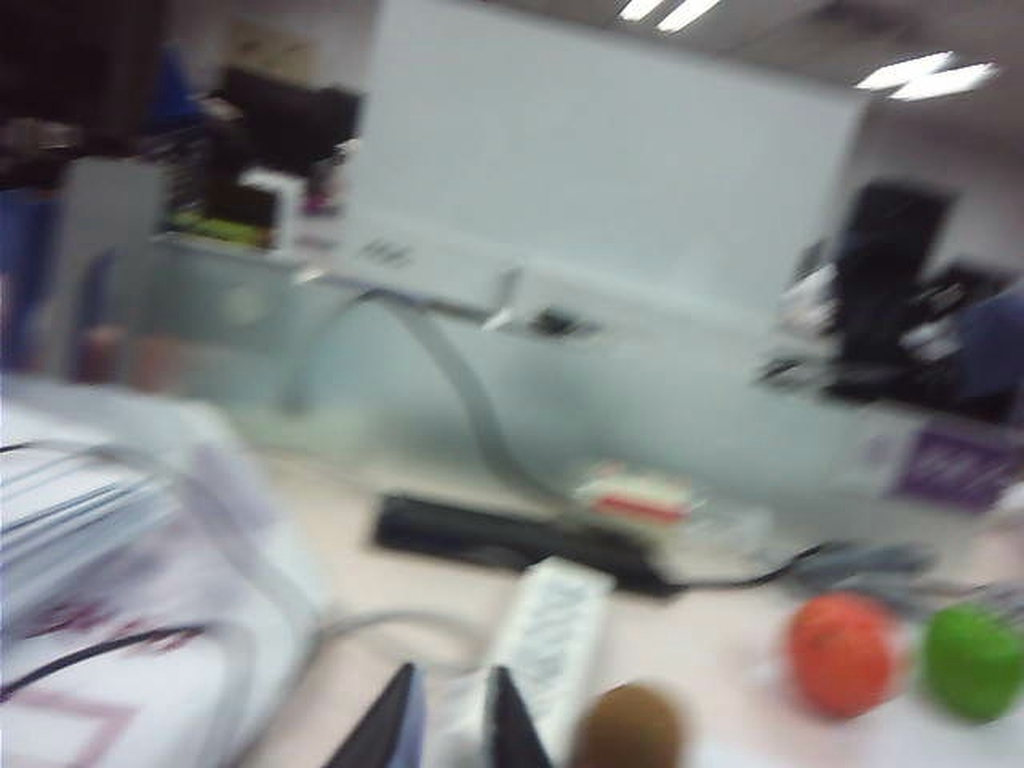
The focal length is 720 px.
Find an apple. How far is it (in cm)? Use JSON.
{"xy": [970, 663], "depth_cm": 52.6}
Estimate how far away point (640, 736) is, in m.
0.37
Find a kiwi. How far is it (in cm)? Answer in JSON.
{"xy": [629, 727], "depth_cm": 37.5}
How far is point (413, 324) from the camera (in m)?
0.67
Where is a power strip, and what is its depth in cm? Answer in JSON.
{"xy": [552, 623], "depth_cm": 46.6}
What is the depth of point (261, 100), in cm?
370.4
